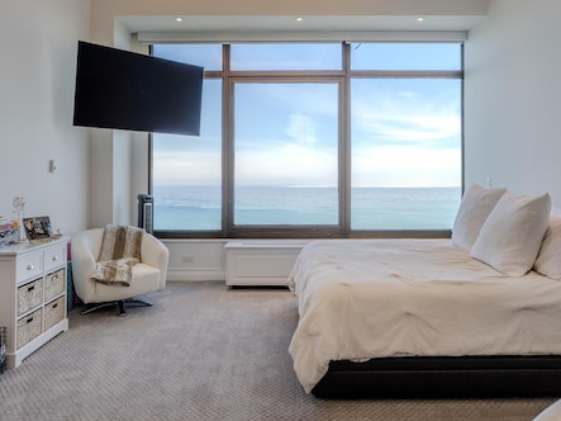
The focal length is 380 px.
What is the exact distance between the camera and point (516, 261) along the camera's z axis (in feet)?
8.01

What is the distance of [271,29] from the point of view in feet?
15.6

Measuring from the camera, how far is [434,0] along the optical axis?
4251 millimetres

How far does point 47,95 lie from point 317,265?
9.83 feet

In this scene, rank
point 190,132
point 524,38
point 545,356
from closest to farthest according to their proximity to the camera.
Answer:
point 545,356 < point 524,38 < point 190,132

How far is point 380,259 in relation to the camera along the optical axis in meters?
2.92

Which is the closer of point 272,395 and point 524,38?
point 272,395

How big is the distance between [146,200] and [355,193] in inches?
102

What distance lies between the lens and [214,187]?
16.6 ft

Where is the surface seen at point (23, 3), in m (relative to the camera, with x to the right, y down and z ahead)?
(-2.15, -1.75, 3.32)

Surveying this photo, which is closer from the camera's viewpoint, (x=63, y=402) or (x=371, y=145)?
(x=63, y=402)

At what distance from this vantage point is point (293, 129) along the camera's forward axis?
5009mm

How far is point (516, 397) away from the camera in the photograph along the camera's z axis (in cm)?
217

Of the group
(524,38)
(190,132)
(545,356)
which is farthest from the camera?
(190,132)

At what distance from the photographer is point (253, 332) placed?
3265 mm

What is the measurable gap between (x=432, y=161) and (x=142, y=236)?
3706mm

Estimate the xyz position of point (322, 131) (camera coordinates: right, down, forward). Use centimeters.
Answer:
(56, -105, 501)

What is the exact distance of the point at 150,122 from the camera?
4237mm

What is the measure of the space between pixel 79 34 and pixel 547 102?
4.73 metres

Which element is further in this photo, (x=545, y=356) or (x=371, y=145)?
(x=371, y=145)

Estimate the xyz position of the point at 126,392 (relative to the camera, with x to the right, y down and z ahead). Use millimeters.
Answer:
(-923, 1092, 2389)

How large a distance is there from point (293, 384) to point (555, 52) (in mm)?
3405

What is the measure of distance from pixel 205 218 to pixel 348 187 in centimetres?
192
